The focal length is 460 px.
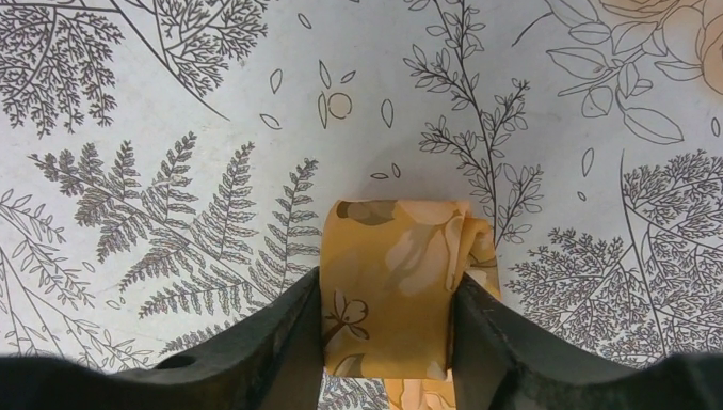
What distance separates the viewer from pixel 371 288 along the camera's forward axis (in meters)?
0.123

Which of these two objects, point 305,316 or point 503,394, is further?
point 305,316

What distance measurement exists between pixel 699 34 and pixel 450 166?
0.076 metres

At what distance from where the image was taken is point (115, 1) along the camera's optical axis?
0.130 m

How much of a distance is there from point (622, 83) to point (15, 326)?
0.228m

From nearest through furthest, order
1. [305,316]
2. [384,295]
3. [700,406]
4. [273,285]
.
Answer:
[700,406], [305,316], [384,295], [273,285]

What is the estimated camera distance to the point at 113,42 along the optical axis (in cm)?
13.4

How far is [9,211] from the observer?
16.0 centimetres

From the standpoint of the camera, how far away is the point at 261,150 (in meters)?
0.144

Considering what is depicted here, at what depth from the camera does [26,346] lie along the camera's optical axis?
18.5 centimetres

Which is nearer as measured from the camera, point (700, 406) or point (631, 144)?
point (700, 406)

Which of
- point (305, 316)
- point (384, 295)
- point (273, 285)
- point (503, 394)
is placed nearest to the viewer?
point (503, 394)

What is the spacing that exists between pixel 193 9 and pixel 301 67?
3.2 centimetres

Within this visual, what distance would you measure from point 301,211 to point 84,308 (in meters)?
0.094

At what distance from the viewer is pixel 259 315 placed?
101 mm

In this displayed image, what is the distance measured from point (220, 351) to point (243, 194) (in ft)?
0.253

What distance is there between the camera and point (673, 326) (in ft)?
0.521

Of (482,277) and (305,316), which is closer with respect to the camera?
(305,316)

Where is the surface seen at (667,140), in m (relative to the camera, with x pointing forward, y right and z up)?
(0.132, 0.091, 0.019)

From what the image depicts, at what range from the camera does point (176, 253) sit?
162 millimetres

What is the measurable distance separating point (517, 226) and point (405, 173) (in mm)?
41

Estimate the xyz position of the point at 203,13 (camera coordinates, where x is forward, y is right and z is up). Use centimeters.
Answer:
(12.9, -4.3, 5.2)

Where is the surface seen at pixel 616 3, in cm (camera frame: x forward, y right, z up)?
(11.9, 6.8, 5.3)
